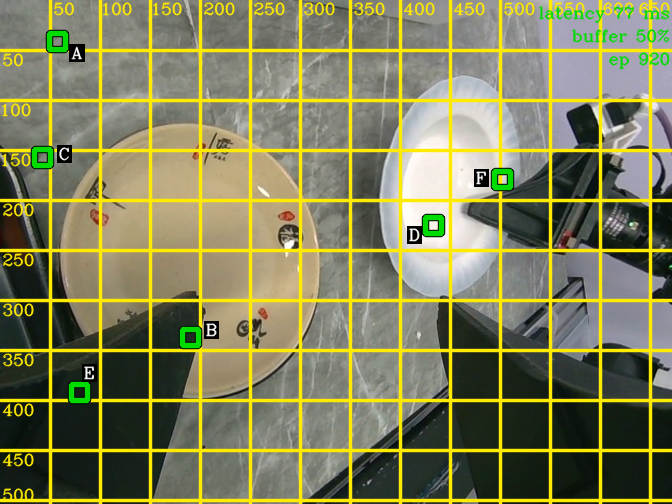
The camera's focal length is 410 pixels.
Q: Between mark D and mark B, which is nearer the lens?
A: Mark B.
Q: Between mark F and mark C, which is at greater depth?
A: Mark F.
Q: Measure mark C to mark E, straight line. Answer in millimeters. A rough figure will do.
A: About 185 millimetres.
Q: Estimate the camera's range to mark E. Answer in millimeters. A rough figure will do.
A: About 79 millimetres.
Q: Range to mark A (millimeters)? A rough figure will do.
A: About 217 millimetres.
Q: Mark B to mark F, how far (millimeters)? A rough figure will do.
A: About 348 millimetres.
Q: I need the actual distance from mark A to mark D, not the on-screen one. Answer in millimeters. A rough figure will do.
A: About 298 millimetres.
